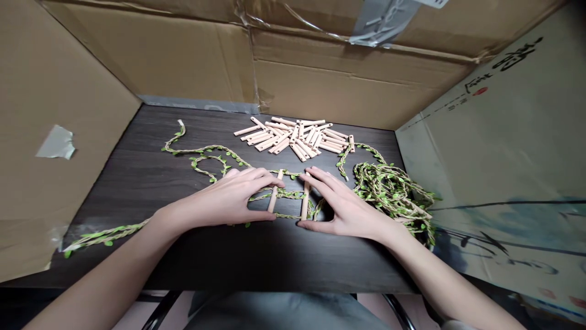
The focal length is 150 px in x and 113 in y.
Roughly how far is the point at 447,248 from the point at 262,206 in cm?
31.6

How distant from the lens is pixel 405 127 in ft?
1.154

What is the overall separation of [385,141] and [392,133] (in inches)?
1.67

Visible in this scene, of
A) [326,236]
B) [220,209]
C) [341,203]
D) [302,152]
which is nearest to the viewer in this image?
[220,209]

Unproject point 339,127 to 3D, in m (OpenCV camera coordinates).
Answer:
(0.117, -0.129, 0.367)

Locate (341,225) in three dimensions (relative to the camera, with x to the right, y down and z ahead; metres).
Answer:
(0.073, 0.119, 0.220)

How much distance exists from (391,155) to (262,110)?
1.104 ft

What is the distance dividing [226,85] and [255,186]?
26.9 cm

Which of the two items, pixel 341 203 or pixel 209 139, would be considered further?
pixel 209 139

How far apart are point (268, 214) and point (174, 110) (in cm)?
37.2

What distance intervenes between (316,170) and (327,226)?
0.414ft

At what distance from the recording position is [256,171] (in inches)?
9.78

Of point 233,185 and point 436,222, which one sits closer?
point 233,185

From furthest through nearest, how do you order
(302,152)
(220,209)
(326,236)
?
1. (302,152)
2. (326,236)
3. (220,209)

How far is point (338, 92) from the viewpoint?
0.955 ft

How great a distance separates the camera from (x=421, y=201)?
28.1cm

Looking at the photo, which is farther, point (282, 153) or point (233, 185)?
point (282, 153)

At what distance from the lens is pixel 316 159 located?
318 mm

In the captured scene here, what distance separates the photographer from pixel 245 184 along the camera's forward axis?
204 mm

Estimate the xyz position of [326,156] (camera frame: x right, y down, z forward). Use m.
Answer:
(0.074, -0.028, 0.323)

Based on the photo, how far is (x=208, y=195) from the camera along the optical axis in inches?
7.27

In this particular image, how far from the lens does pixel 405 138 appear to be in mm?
346

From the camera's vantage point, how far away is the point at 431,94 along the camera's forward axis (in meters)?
0.281
